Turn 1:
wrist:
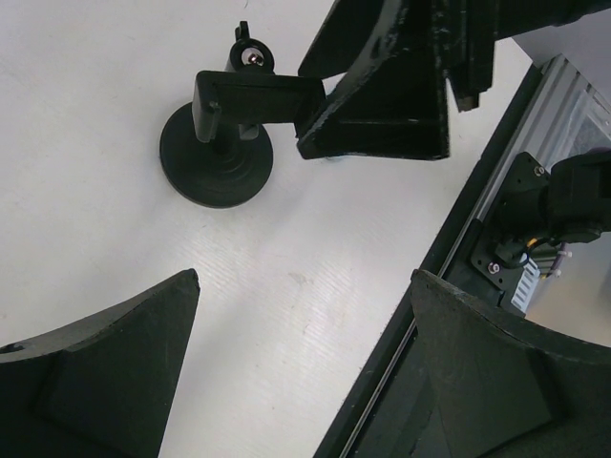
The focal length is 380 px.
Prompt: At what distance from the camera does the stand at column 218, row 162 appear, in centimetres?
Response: 36.6 centimeters

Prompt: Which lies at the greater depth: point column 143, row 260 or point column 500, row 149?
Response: Point column 500, row 149

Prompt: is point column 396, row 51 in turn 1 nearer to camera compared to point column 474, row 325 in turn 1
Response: No

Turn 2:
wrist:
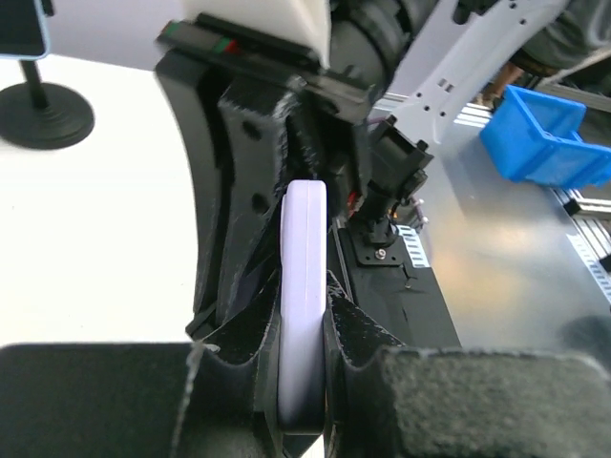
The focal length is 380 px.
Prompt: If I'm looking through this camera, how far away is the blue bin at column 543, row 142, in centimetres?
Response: 64.2 centimeters

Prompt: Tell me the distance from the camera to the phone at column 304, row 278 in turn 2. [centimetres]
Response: 10.1 centimeters

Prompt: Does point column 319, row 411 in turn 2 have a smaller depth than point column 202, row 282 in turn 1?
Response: Yes

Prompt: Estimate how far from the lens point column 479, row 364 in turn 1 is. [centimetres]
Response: 9.0 centimeters

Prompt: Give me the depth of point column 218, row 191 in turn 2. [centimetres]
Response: 14.8 centimeters

